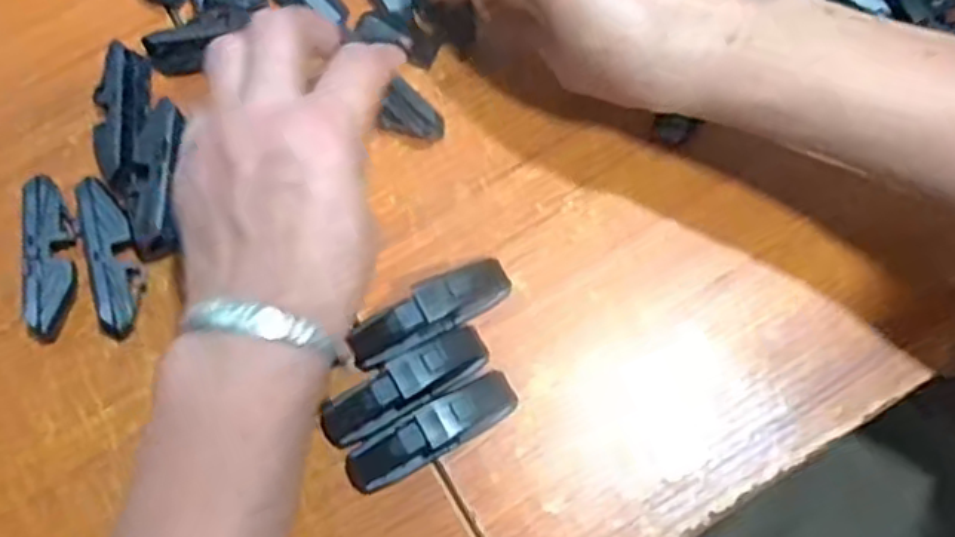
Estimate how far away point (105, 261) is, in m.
0.38
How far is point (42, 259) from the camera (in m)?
0.38
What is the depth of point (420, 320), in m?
0.37
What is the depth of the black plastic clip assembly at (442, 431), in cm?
36.7
